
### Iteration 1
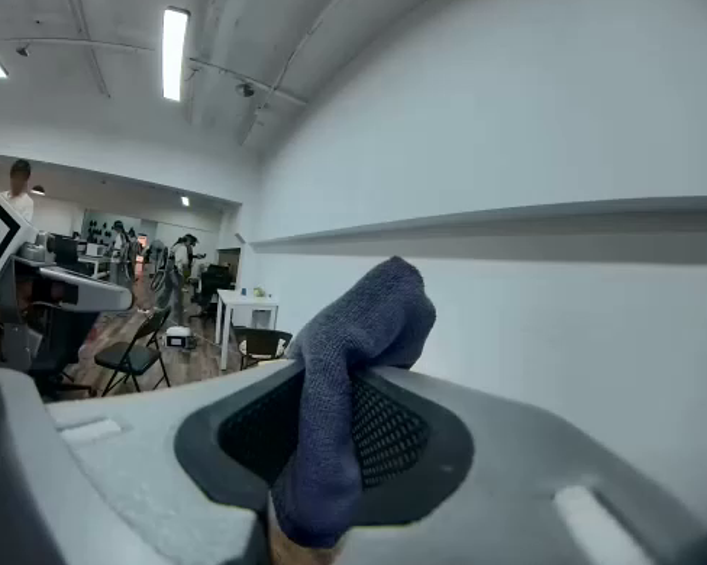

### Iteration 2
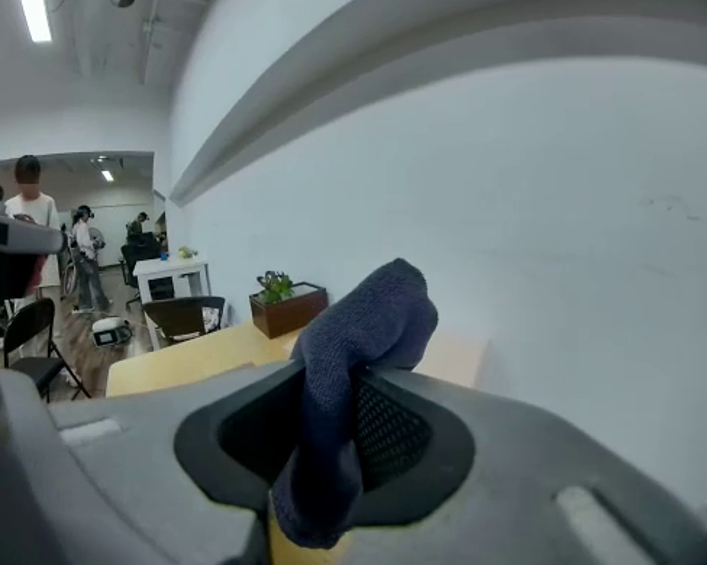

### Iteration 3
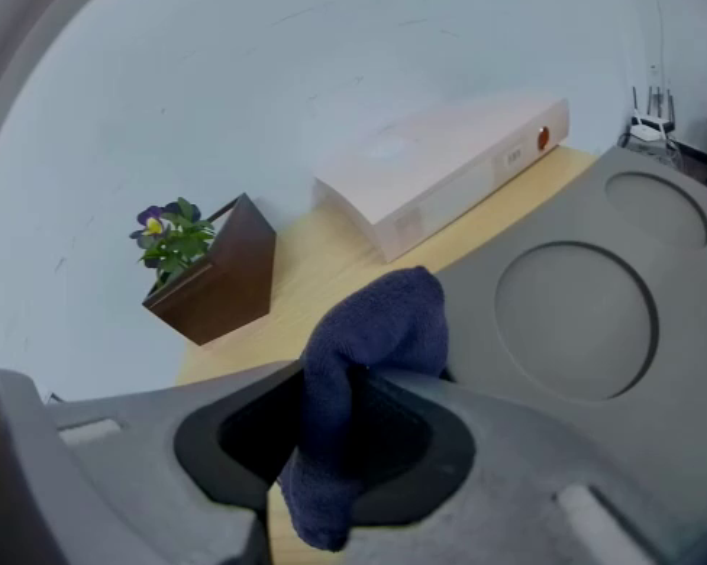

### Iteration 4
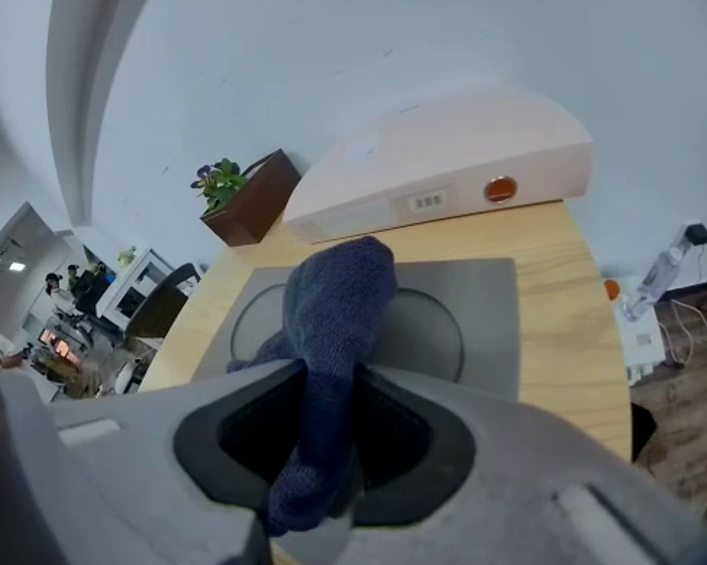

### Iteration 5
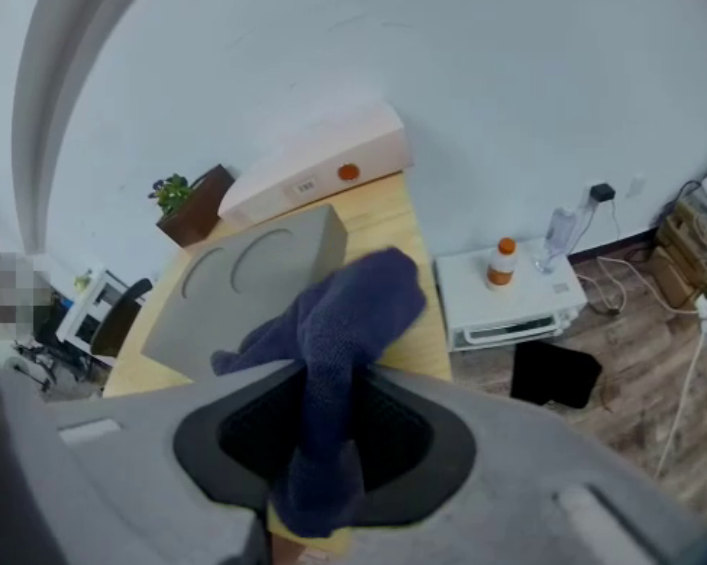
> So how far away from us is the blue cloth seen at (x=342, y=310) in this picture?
0.10 m.
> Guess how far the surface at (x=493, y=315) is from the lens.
0.56 m.
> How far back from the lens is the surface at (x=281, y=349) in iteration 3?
0.20 m.
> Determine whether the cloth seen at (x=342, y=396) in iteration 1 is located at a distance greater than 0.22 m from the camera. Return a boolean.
False
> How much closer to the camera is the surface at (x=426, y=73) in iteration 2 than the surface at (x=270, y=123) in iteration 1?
2.00 m.
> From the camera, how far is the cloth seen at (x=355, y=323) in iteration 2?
0.10 m.
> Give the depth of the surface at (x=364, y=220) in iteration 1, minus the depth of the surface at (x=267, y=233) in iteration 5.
0.93 m.
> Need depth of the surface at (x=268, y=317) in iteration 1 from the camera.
2.39 m.
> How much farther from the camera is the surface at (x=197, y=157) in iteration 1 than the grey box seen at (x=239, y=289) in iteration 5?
2.25 m.
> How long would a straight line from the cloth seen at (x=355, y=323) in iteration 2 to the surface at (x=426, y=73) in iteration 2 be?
0.50 m.
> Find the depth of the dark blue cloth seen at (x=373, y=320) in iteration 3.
0.10 m.
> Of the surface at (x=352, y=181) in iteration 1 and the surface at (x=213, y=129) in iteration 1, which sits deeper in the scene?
The surface at (x=213, y=129) in iteration 1.
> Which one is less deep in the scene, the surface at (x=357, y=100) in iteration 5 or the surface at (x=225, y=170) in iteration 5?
The surface at (x=357, y=100) in iteration 5.
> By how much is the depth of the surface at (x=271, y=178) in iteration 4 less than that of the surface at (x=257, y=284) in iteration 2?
0.59 m.
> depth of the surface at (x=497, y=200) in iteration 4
0.17 m.
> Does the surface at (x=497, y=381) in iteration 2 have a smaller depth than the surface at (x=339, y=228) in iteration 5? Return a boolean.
False
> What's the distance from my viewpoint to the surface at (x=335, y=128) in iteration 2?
0.49 m.
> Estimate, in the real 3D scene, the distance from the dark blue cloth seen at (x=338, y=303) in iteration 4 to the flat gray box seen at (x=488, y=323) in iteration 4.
0.07 m.
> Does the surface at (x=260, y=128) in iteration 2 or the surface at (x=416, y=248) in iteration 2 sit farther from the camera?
The surface at (x=260, y=128) in iteration 2.
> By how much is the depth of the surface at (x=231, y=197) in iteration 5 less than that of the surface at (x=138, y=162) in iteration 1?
1.62 m.
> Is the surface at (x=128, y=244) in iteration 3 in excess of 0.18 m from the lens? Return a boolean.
True
